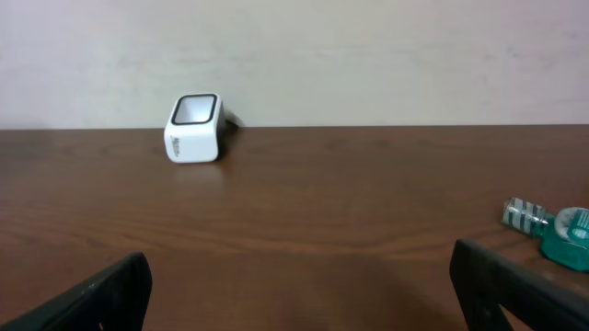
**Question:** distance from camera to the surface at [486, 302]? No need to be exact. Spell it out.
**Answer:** Seven centimetres

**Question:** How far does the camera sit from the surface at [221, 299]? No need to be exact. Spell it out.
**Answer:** Twenty-eight centimetres

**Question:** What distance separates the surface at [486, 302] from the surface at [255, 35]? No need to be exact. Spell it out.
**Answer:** Fifty-five centimetres

